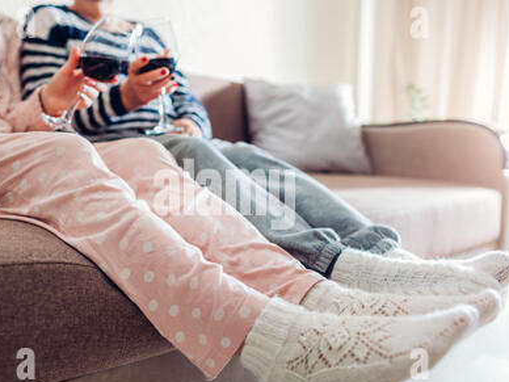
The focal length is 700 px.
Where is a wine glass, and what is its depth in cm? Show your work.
Pixel: (159, 58)
Opposite edges: (156, 19), (164, 133)
Size in pixels = √((164 − 156)² + (133 − 19)²) = 114 px
Actual size ≈ 19.8 cm
Depth = focal length × actual size ÷ size in pixels = 700 × 19.8 ÷ 114 = 121.6 cm
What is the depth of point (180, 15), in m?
2.273
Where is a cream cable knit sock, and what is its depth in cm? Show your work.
Pixel: (346, 347)
Opposite edges: (242, 357), (475, 326)
Size in pixels = √((475 − 242)² + (357 − 326)²) = 235 px
Actual size ≈ 30.1 cm
Depth = focal length × actual size ÷ size in pixels = 700 × 30.1 ÷ 235 = 89.7 cm
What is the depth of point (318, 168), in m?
2.132
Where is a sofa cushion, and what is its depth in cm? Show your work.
Pixel: (425, 212)
Opposite edges: (314, 176), (500, 231)
Size in pixels = √((500 − 314)² + (231 − 176)²) = 194 px
Actual size ≈ 47.2 cm
Depth = focal length × actual size ÷ size in pixels = 700 × 47.2 ÷ 194 = 170.3 cm
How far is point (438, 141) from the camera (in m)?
2.053
